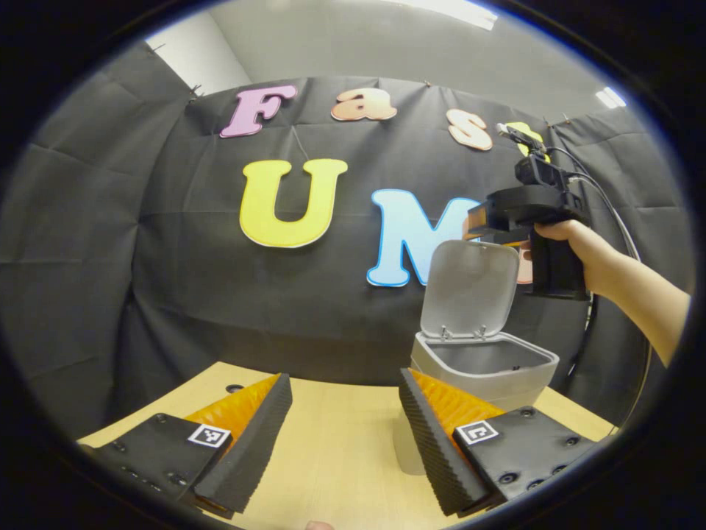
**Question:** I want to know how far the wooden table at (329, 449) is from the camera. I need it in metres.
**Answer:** Around 0.342 m.

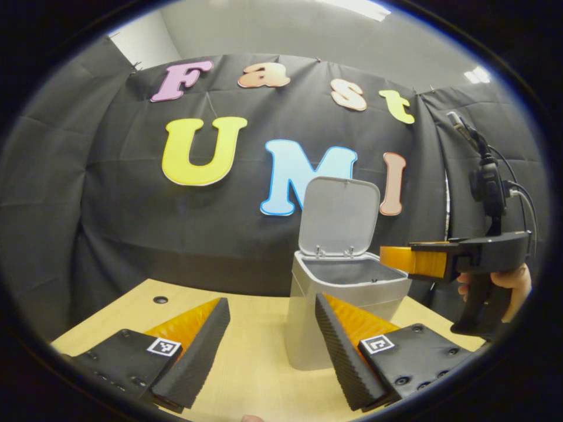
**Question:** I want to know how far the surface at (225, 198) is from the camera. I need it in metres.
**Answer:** Around 0.654 m.

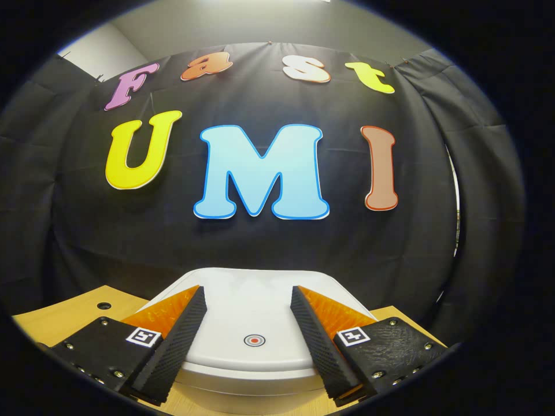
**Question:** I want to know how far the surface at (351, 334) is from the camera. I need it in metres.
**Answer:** Around 0.065 m.

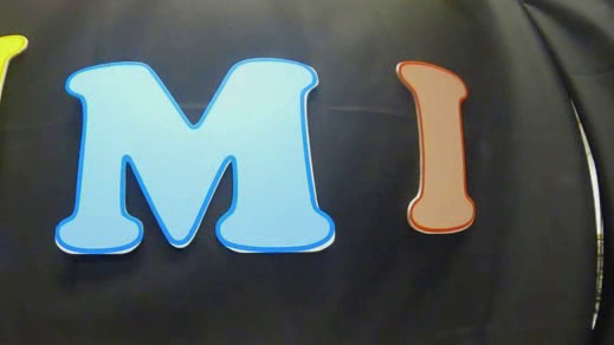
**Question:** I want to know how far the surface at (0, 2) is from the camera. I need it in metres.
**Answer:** Around 0.444 m.

